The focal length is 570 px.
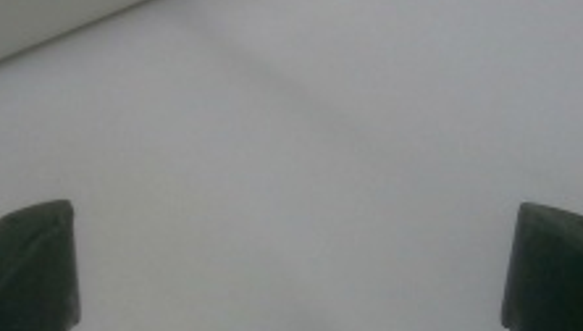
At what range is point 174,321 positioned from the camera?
7.97 inches

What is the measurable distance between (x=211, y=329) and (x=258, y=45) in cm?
17.5

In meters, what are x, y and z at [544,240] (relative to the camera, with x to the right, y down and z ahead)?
(0.040, 0.012, 0.093)

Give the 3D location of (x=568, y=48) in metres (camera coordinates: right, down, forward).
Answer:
(0.140, -0.059, 0.307)

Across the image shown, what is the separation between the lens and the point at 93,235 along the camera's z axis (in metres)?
0.232

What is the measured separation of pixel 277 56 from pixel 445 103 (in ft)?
0.301

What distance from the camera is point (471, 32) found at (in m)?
0.320

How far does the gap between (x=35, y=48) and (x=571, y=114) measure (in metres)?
0.288

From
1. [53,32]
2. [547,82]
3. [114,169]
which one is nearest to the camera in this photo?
[114,169]

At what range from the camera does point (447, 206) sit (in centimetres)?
23.5

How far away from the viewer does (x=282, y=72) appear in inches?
11.94

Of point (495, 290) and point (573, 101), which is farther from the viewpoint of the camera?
point (573, 101)

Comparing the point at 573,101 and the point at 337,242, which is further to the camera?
the point at 573,101

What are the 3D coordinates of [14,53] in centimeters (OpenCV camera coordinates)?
(-16.1, -6.5, 32.1)

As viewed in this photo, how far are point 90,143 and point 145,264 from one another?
0.267 feet

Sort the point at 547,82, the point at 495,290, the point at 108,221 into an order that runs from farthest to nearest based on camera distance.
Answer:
the point at 547,82, the point at 108,221, the point at 495,290

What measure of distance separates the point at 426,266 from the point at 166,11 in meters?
0.228

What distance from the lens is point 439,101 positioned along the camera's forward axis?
283 millimetres

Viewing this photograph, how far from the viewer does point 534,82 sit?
28.9 cm

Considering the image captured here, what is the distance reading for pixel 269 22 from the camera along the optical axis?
0.337m

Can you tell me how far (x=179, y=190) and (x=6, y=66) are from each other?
0.152 m

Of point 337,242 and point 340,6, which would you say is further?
point 340,6

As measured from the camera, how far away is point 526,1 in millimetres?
341
